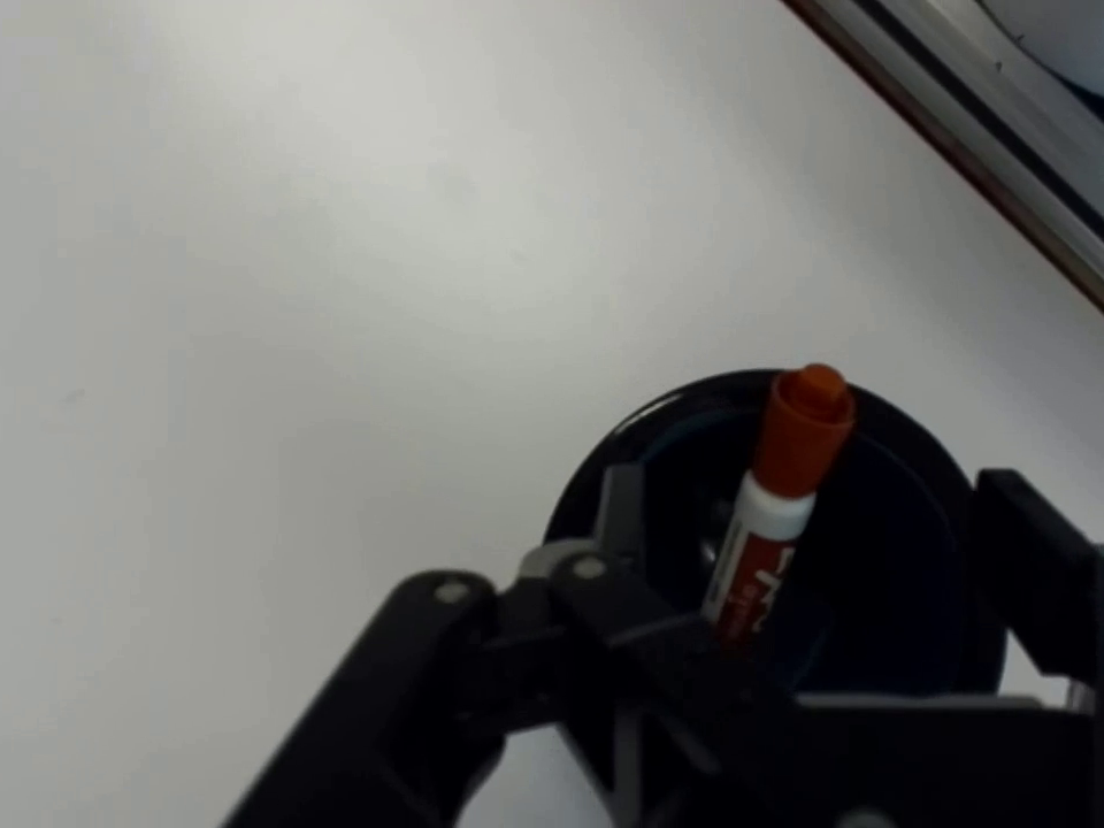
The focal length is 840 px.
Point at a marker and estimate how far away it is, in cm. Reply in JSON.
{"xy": [812, 404], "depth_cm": 17.2}
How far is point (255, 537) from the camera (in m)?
0.252
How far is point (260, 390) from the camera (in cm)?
26.0
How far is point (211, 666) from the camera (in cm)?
24.5
